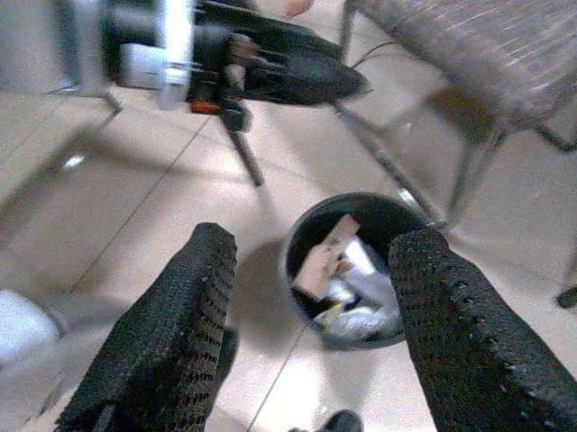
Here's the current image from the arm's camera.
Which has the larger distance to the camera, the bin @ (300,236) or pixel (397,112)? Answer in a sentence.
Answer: It would be pixel (397,112).
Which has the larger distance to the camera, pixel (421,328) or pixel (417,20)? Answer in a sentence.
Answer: It would be pixel (417,20).
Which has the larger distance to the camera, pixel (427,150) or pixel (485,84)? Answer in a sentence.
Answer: It would be pixel (427,150).
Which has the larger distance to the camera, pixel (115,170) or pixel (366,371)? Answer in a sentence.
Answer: It would be pixel (115,170).
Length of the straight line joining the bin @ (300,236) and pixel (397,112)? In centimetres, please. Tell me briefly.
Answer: Approximately 51.1 centimetres.
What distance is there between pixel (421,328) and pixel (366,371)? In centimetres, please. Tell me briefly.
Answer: Roughly 66.2 centimetres.
